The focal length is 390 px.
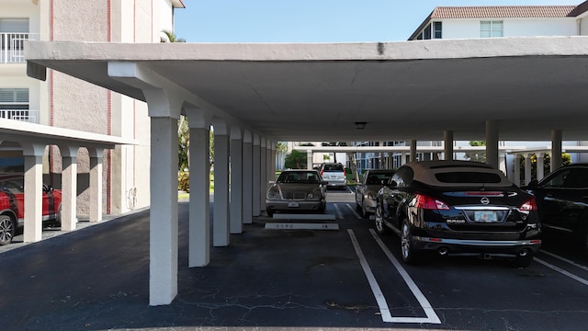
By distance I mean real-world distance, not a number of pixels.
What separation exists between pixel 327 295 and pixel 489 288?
7.52 ft

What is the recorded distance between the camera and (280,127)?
38.2 feet

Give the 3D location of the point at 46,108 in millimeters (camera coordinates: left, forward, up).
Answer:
(8818, 13852, 2045)

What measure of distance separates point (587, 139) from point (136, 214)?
19.8m

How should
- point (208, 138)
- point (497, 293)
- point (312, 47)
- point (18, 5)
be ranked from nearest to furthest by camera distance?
point (312, 47)
point (497, 293)
point (208, 138)
point (18, 5)

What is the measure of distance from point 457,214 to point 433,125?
256 inches

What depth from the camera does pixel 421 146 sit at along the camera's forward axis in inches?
1148

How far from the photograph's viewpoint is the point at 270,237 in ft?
30.2

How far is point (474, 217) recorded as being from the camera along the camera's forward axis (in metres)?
5.58

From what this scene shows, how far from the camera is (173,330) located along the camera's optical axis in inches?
163

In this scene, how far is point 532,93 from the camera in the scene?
618cm

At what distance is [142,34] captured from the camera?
52.3 feet

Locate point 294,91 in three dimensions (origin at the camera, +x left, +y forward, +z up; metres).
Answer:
(-0.01, 5.76, 1.10)

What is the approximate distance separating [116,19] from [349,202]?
39.1 feet

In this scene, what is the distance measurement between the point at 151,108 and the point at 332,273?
3.64 meters

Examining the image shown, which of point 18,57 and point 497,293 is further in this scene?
point 18,57

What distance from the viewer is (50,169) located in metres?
13.4

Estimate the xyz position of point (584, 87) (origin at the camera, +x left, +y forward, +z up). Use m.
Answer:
(-4.29, 5.73, 1.14)

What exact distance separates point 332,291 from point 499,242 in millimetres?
2505

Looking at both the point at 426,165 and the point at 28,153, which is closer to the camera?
the point at 426,165

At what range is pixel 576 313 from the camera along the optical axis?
4480 mm

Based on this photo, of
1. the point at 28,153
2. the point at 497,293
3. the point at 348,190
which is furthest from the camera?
the point at 348,190
